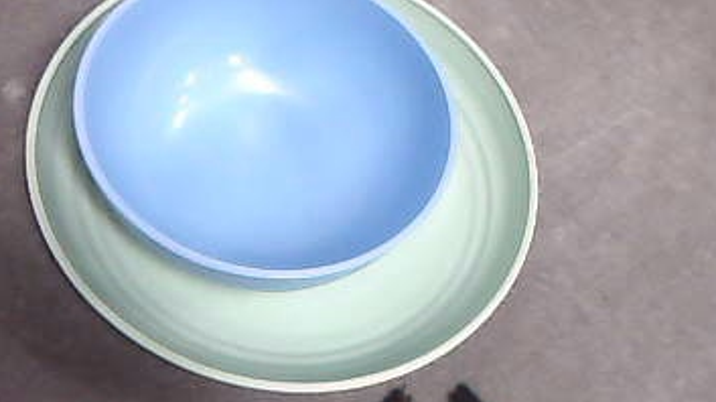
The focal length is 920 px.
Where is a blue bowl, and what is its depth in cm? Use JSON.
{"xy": [264, 116], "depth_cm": 39.7}
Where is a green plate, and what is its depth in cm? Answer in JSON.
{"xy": [360, 329], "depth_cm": 35.7}
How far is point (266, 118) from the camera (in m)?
0.397
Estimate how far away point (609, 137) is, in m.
0.444
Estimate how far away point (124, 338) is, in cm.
33.8
